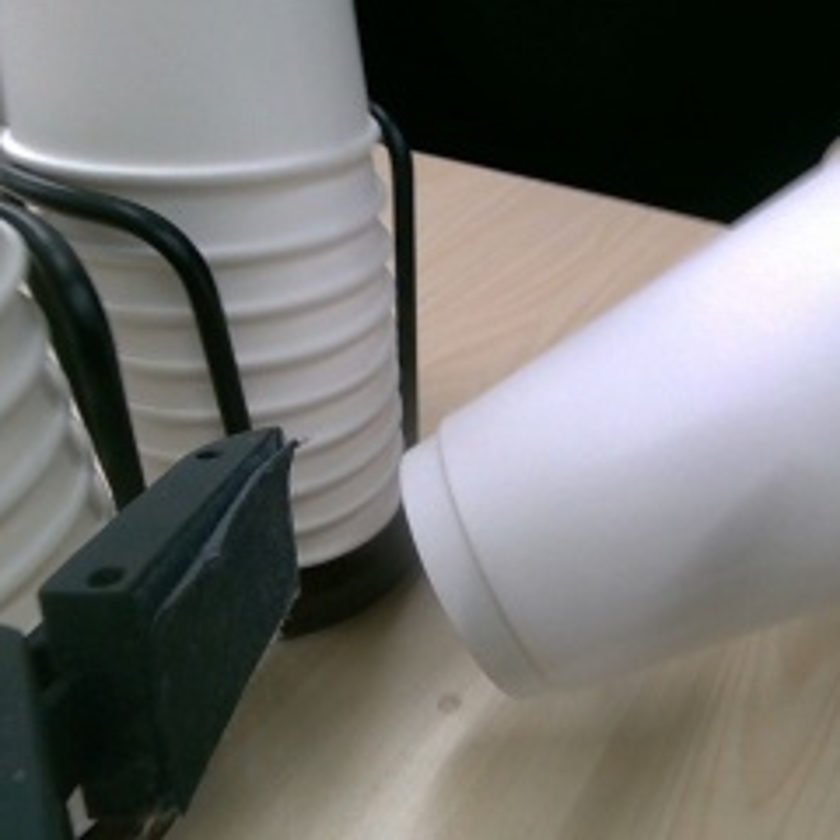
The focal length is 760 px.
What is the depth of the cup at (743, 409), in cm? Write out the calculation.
Real size: about 7.4 cm
Endpoints: (688, 259), (817, 608)
Size in the image = sqrt((817 - 688)^2 + (608 - 259)^2) = 372 px
Depth = focal length * real size / size in the image = 760 * 7.4 / 372 = 15.1 cm
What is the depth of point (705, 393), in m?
0.137
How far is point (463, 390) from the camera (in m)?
0.337
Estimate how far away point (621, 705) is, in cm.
21.2
